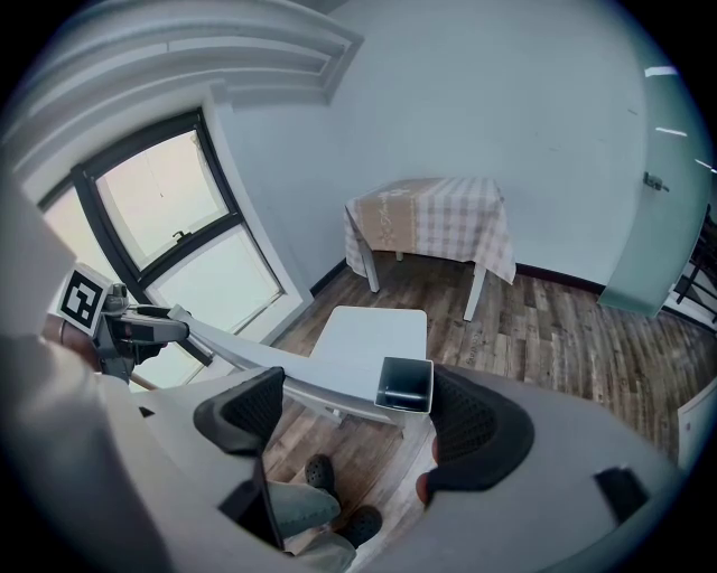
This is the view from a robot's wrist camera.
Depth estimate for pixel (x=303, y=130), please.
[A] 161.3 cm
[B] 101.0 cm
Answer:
[B]
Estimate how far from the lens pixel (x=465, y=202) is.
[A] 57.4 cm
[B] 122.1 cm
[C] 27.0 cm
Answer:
[A]
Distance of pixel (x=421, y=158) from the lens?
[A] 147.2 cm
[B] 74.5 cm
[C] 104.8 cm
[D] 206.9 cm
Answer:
[C]
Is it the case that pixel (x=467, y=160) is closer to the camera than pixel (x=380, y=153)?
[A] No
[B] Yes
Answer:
[B]
